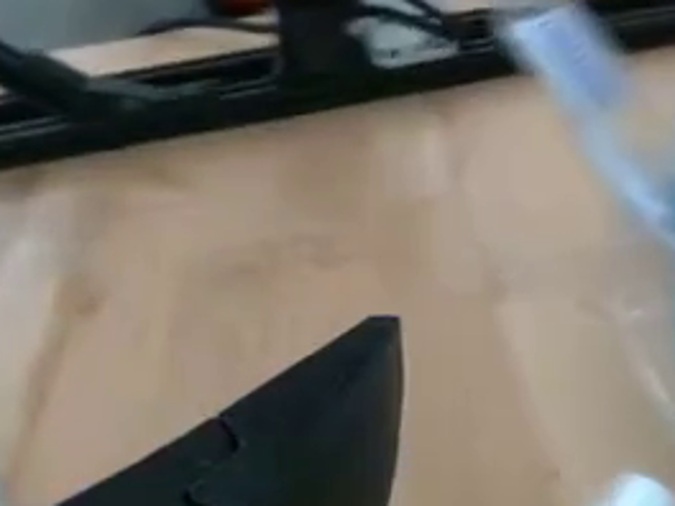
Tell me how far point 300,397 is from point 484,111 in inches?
16.90

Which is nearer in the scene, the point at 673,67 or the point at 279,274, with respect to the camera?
the point at 279,274

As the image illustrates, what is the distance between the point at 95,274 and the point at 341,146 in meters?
0.15

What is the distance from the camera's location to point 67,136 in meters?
0.53

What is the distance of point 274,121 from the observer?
0.53m

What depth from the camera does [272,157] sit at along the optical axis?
493 mm

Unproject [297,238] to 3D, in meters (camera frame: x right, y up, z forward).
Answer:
(-0.017, 0.008, 0.422)

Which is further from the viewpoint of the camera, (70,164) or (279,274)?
(70,164)

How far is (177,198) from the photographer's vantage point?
1.563 ft

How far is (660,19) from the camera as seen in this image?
502 mm

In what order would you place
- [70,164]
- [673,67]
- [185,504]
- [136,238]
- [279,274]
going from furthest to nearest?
[70,164]
[673,67]
[136,238]
[279,274]
[185,504]

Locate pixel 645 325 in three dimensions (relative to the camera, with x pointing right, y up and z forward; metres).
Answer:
(0.125, -0.030, 0.321)

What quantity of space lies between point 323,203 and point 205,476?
0.38 meters

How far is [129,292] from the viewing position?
16.38 inches

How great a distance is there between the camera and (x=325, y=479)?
77 mm

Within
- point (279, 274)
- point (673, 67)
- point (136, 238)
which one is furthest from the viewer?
point (673, 67)

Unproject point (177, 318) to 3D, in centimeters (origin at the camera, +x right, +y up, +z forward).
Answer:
(-6.9, -2.8, 39.2)

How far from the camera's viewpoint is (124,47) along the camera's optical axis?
66.0 cm

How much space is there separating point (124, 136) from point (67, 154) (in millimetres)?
36

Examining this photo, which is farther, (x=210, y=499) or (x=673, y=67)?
(x=673, y=67)

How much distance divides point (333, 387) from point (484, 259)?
0.987ft

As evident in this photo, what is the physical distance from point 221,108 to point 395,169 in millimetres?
130

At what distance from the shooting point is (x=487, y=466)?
0.29 m
